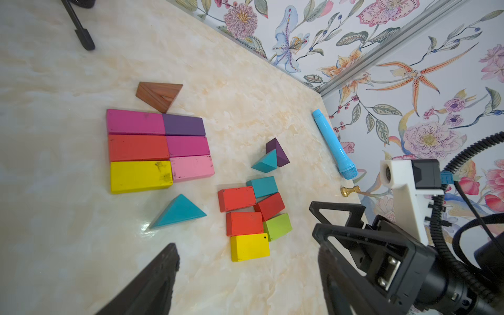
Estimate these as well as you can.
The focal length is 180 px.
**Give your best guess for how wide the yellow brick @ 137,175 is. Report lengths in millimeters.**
32

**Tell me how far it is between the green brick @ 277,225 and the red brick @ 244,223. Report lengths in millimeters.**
69

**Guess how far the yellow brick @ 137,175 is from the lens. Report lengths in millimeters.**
196

